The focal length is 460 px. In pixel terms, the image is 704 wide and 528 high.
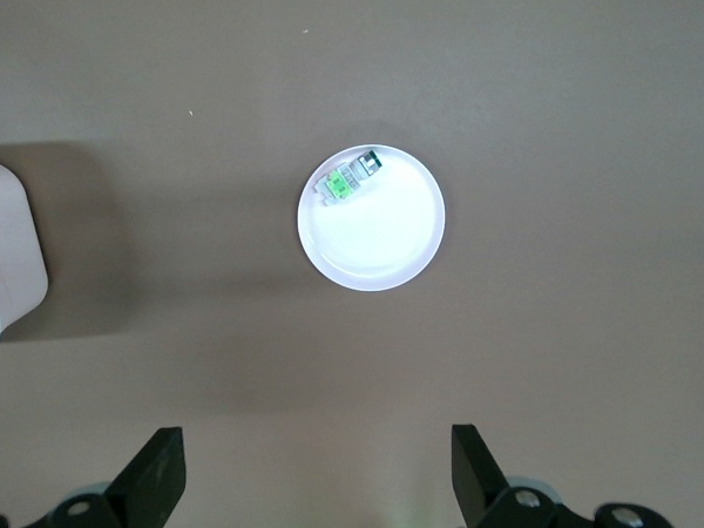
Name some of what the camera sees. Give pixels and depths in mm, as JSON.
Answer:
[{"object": "plate", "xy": [380, 238], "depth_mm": 588}, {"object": "table", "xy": [316, 439], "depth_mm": 667}]

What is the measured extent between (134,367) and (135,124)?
1.080 feet

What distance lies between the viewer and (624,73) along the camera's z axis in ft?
1.792

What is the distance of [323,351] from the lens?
63.1 cm

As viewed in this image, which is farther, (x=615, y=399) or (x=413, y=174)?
(x=615, y=399)

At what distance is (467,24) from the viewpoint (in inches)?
20.84

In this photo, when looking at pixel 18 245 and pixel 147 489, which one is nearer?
pixel 147 489

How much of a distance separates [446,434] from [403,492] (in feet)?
0.392

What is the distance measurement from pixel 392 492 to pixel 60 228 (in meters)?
0.604

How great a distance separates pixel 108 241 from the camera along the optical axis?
1.919 feet

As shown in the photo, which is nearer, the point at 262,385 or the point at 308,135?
the point at 308,135

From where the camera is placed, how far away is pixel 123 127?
54.9cm

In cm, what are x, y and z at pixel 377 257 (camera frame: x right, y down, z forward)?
(3.3, -0.8, 59.4)

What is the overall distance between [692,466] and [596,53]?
2.053 feet

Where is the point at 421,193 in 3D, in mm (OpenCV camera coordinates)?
(88, -89, 573)

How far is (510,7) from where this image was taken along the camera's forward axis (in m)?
0.526

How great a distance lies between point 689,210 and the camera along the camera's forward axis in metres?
0.590

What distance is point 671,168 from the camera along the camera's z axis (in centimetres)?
57.6
